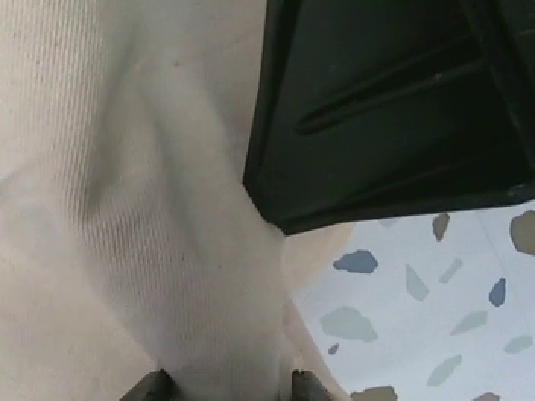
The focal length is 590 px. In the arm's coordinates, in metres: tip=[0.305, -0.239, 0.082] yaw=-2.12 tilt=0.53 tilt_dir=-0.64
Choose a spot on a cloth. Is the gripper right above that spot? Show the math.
Cloth: at (17, 224)
Spot straight below the gripper: (231, 363)
Gap right in the image ~ -0.060 m
Gap up in the image ~ 0.033 m
Image right, in the arm's axes = (cos(yaw), sin(yaw)) = (cos(-2.12), sin(-2.12)) = (-0.522, -0.853)
Image up, in the arm's axes = (-sin(yaw), cos(yaw)) = (0.853, -0.522)
Move = gap right * image right + gap up * image up = -0.060 * (-0.522, -0.853) + 0.033 * (0.853, -0.522) = (0.059, 0.034) m
Target = tip + move = (0.305, -0.239) + (0.059, 0.034) = (0.364, -0.205) m
Distance to move = sqrt(0.059**2 + 0.034**2) = 0.068 m
Lined up (within 0.02 m)? 0.068 >= 0.02, so no
